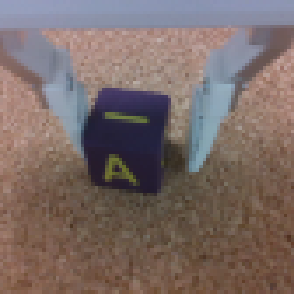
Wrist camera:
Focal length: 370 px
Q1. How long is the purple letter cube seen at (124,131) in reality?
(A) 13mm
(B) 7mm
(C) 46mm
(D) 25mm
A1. (C) 46mm

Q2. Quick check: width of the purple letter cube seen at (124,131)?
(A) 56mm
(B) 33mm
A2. (B) 33mm

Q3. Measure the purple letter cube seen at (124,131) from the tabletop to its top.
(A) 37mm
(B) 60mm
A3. (A) 37mm

